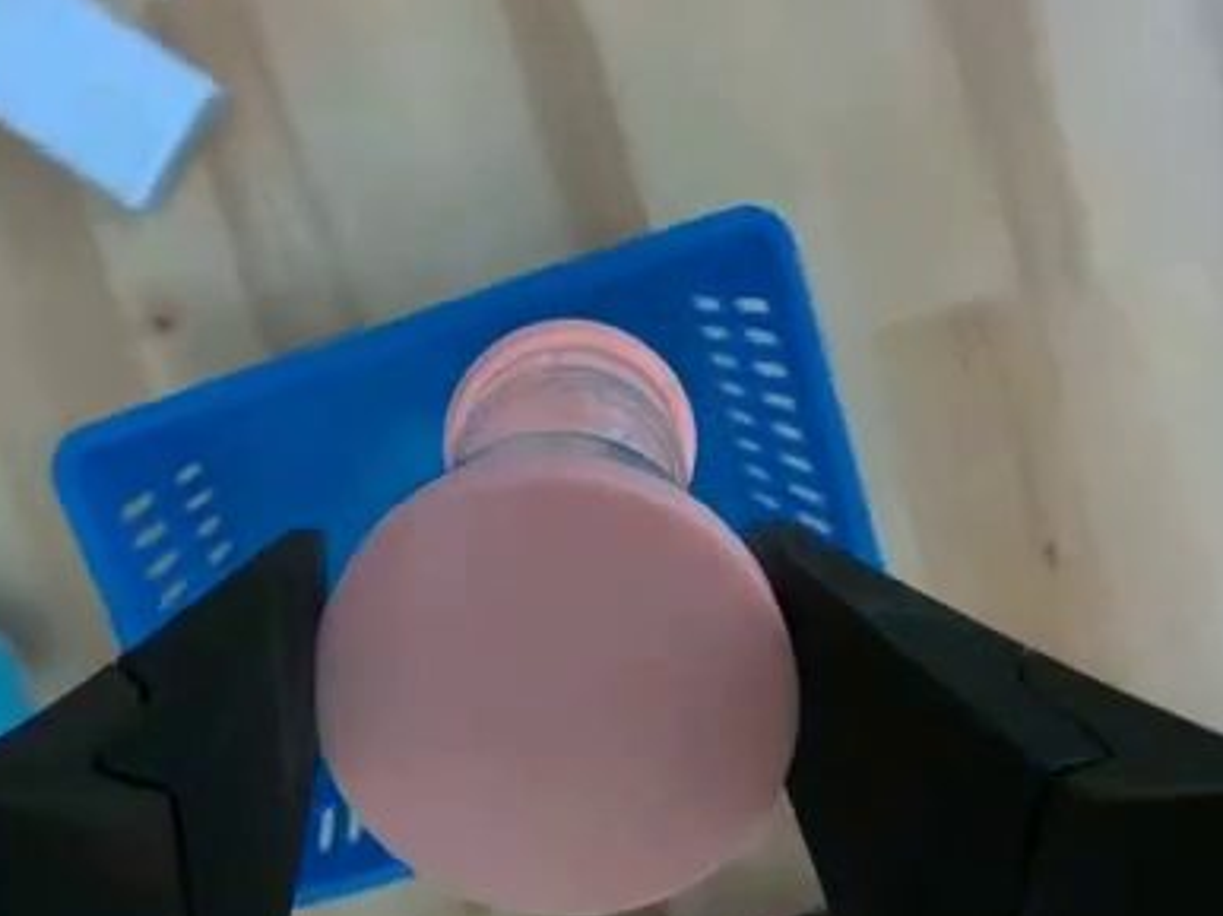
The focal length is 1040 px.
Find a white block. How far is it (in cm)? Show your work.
Position in the image: (68, 77)
Endpoints: (24, 135), (107, 11)
Span in the image = √((107 - 24)² + (135 - 11)²) = 149 px
Actual span ≈ 3.4 cm
Distance = focal length · actual span / span in the image = 1040 · 3.4 / 149 = 23.7 cm
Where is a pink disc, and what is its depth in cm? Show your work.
Position in the image: (552, 638)
Endpoints: (557, 454), (557, 914)
Span in the image = 914 - 454 = 460 px
Actual span ≈ 4.3 cm
Distance = focal length · actual span / span in the image = 1040 · 4.3 / 460 = 9.7 cm
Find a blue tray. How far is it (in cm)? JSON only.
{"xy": [293, 445], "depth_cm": 26.1}
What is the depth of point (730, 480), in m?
0.249
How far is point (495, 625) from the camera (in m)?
0.089
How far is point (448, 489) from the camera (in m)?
0.089
